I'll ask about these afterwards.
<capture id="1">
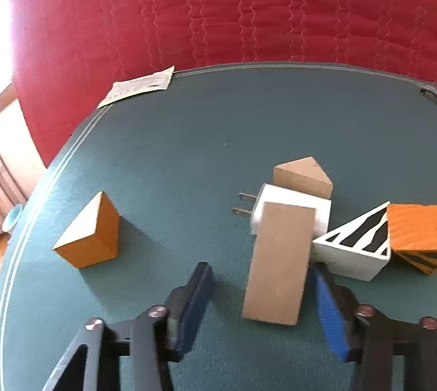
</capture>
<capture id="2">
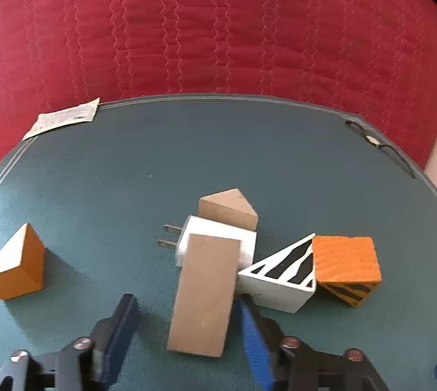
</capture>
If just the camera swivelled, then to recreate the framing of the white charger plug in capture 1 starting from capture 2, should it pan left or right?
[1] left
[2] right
[1] left
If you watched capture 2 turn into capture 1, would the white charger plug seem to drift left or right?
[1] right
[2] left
[1] right
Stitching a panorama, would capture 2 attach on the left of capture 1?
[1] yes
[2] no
[2] no
